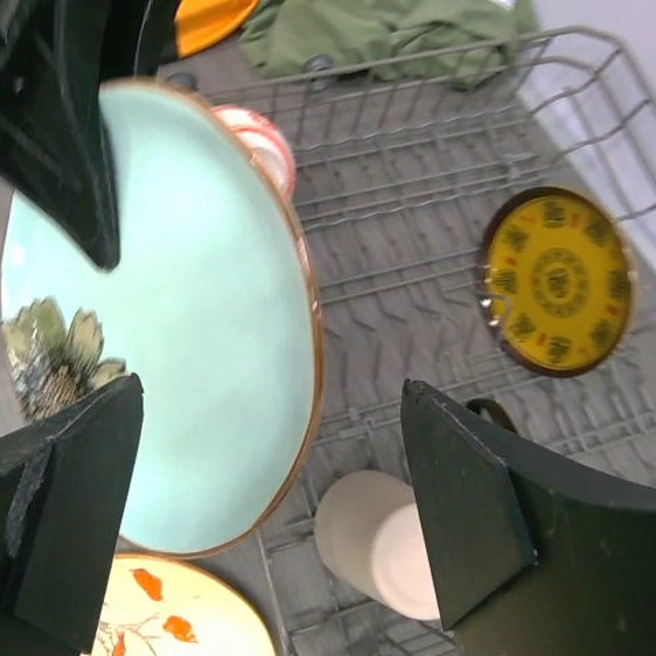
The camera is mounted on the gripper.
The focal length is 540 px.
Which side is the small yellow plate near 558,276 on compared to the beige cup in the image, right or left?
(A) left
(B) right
(B)
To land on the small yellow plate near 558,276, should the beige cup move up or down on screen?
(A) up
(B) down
(A)
